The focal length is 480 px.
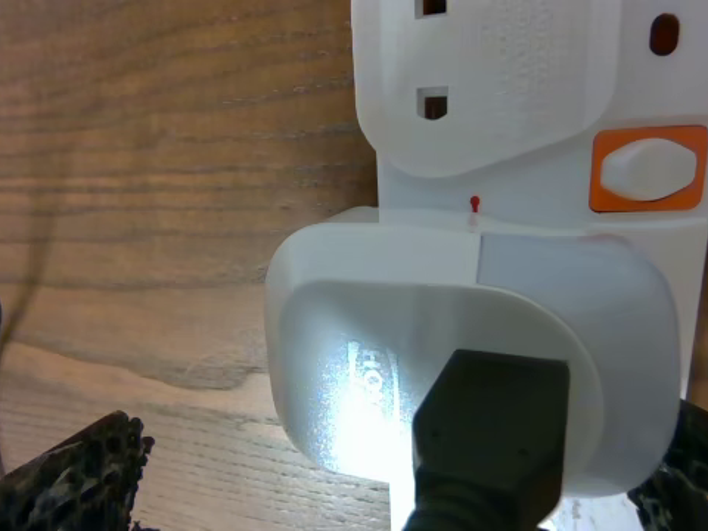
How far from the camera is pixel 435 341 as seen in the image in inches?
2.83

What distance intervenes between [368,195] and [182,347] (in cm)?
8.8

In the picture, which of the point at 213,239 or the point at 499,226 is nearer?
the point at 499,226

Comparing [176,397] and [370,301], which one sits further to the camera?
[176,397]

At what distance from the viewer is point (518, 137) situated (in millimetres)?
88

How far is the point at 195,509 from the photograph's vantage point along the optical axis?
0.19 metres

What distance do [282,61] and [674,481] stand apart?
0.418 ft

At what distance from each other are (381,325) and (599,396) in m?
0.03

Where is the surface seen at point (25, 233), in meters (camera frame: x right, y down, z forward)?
(-0.123, -0.012, 0.179)

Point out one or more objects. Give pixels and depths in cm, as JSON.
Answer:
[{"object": "orange switch", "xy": [648, 165], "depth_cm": 8.6}, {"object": "white adapter", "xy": [468, 313], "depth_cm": 6.9}, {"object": "socket", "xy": [542, 89], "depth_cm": 8.4}]

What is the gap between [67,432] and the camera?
202mm

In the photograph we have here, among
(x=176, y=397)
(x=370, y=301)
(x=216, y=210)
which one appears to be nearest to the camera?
(x=370, y=301)

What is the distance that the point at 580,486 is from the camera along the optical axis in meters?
0.07

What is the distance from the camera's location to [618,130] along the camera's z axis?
8.5cm

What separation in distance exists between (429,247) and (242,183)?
0.09 metres

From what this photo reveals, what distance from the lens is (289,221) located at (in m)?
0.14

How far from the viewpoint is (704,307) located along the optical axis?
0.364 feet

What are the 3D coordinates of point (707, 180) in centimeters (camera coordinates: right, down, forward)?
(6.6, -1.6, 8.8)
